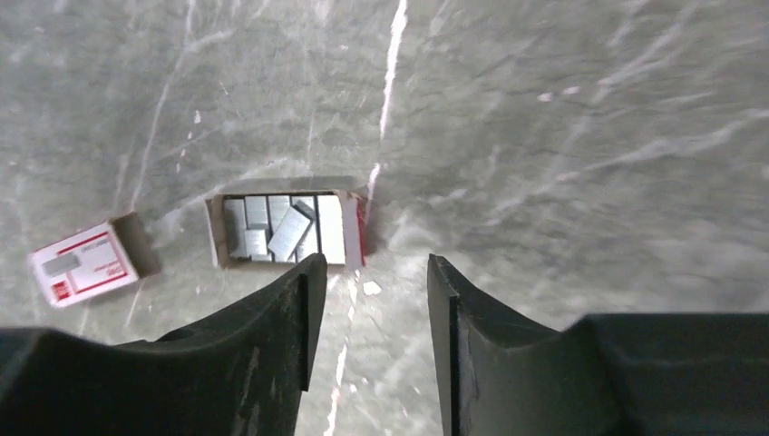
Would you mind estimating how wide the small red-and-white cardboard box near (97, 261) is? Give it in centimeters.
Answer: 3.7 cm.
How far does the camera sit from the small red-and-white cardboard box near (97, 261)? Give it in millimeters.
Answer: 220 mm.
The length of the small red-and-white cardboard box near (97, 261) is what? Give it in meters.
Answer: 0.072 m.
